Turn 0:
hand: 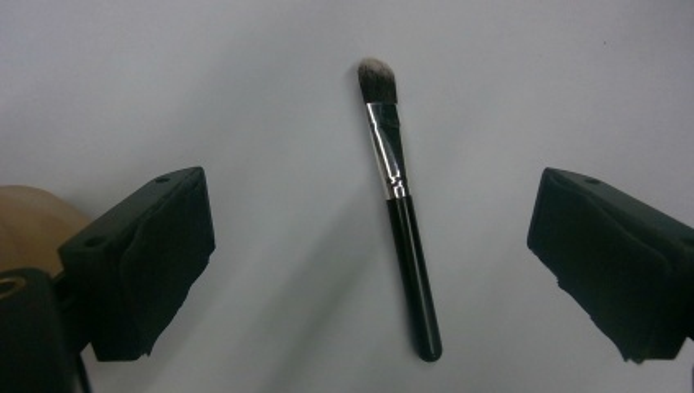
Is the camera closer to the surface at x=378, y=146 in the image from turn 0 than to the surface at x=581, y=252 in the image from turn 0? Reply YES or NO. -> NO
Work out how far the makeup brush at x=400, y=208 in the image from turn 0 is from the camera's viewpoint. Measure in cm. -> 16.4 centimeters or so.
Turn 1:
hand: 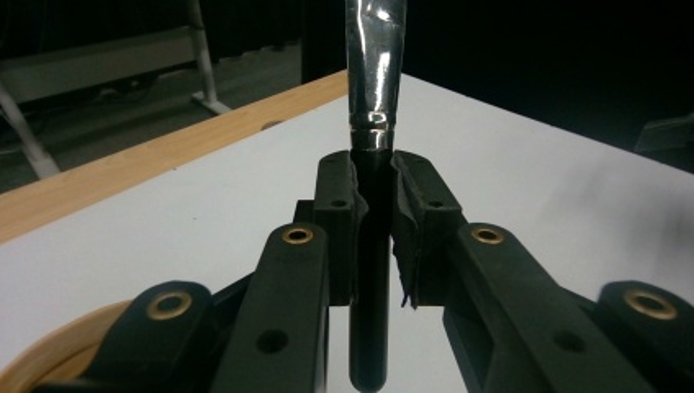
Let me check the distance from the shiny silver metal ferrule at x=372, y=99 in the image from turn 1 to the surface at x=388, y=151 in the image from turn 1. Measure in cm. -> It comes to 1.4 centimeters.
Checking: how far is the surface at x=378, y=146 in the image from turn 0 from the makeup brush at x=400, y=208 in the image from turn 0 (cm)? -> Estimated: 3.1 centimeters.
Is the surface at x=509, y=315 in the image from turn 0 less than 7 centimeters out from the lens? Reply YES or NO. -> NO
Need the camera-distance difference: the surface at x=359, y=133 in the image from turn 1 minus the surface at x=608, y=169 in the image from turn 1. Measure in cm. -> Looks like -32.1 centimeters.
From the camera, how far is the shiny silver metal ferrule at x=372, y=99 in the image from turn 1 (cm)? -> About 9.0 centimeters from the camera.
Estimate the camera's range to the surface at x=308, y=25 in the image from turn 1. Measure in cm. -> I'd estimate 131.2 centimeters.
